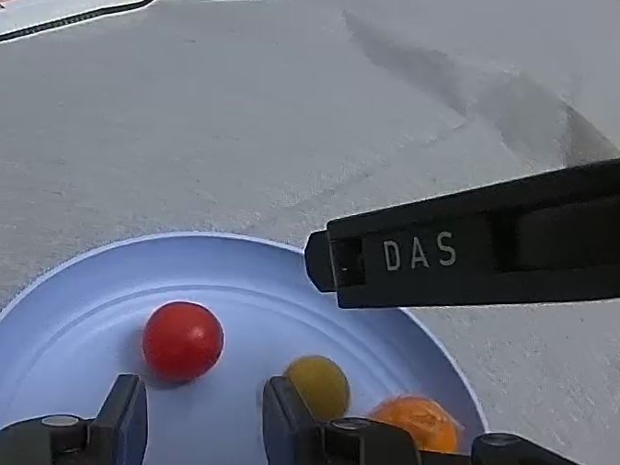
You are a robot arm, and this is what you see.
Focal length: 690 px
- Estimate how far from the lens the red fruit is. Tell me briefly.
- Approximately 26.0 centimetres.
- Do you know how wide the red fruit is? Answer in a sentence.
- I'd say 3.2 centimetres.
